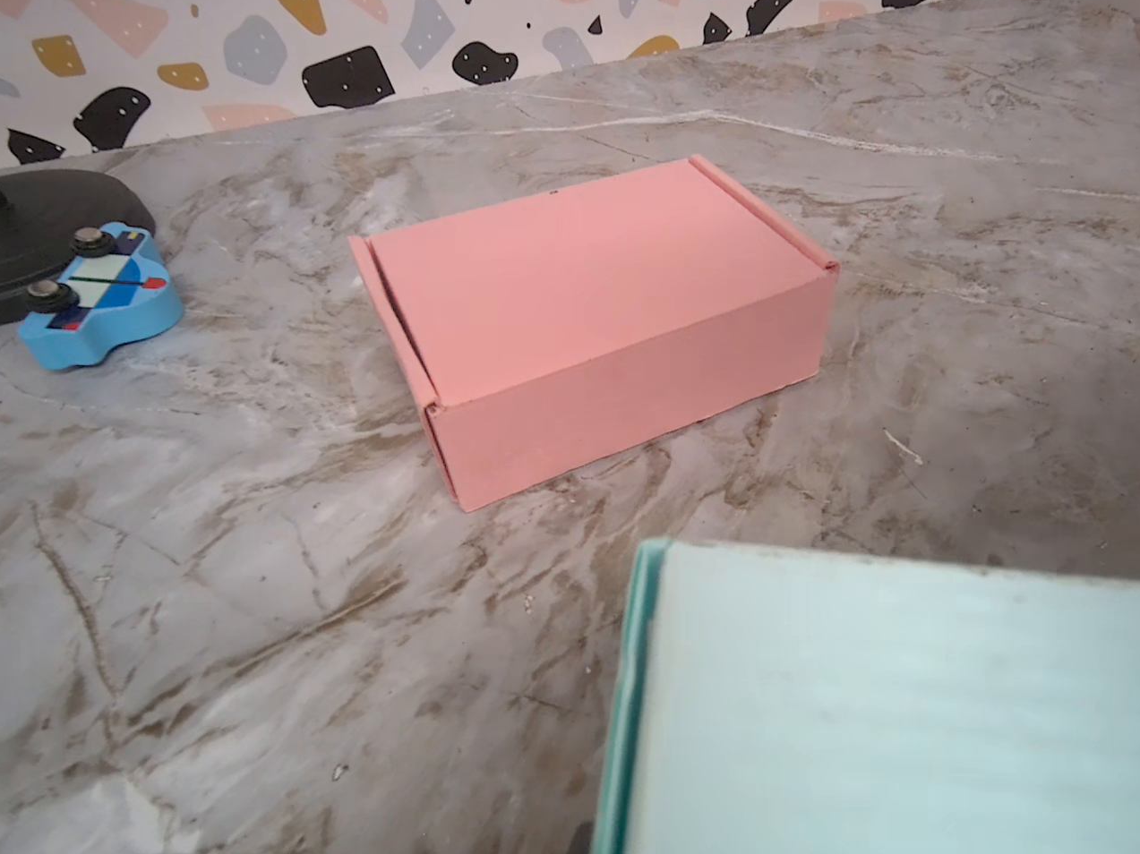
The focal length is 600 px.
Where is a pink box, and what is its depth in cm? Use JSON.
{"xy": [596, 312], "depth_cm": 20.2}
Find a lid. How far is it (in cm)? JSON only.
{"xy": [536, 282], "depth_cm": 21.2}
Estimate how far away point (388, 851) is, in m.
0.146
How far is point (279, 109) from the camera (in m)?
0.427
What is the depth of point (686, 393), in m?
0.217
